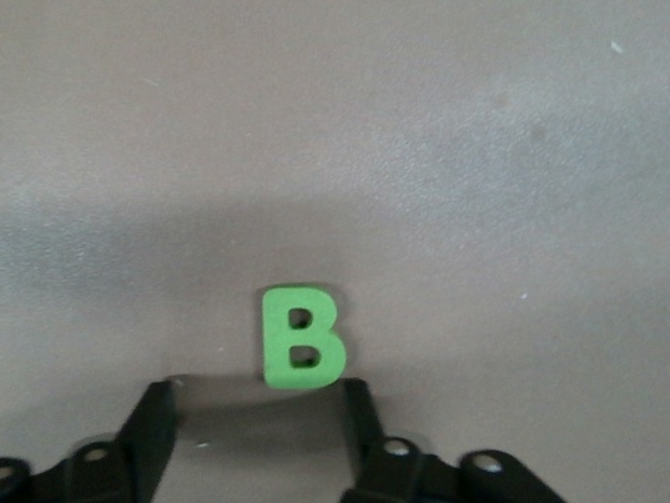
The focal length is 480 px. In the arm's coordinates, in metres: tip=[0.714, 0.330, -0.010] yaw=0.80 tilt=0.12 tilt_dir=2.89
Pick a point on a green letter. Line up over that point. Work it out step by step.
Green letter: at (288, 336)
Where the gripper would land: (258, 402)
Gap right in the picture ≈ 0.012 m
Gap up in the picture ≈ 0.025 m
Picture right, in the arm's axes = (cos(yaw), sin(yaw)) = (cos(0.80), sin(0.80)) = (0.697, 0.717)
Picture up, in the arm's axes = (-sin(yaw), cos(yaw)) = (-0.717, 0.697)
Move = gap right * picture right + gap up * picture up = 0.012 * (0.697, 0.717) + 0.025 * (-0.717, 0.697) = (-0.010, 0.026) m
Goal = tip + move = (0.714, 0.330) + (-0.010, 0.026) = (0.704, 0.356) m
Length of the move = sqrt((-0.010)^2 + 0.026^2) = 0.028 m
Lined up to begin with (within 0.02 m)? 0.028 >= 0.02, so no
